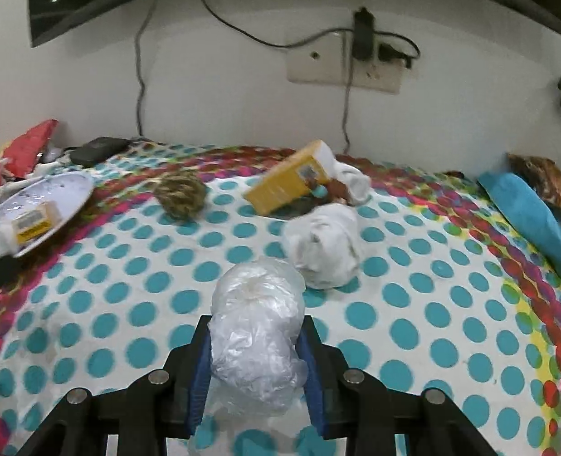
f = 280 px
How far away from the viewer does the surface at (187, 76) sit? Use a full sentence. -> In this image, the depth of the surface at (187, 76) is roughly 416 mm.
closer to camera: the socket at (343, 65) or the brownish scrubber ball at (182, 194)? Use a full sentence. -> Of the socket at (343, 65) and the brownish scrubber ball at (182, 194), nearest the camera position is the brownish scrubber ball.
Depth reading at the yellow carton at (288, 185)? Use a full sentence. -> The distance between the lens and the yellow carton at (288, 185) is 260 mm.
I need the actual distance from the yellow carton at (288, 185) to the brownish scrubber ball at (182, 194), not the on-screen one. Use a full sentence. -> Taking depth into account, the yellow carton at (288, 185) and the brownish scrubber ball at (182, 194) are 104 mm apart.
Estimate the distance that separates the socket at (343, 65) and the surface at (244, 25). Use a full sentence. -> The distance separating the socket at (343, 65) and the surface at (244, 25) is roughly 163 mm.
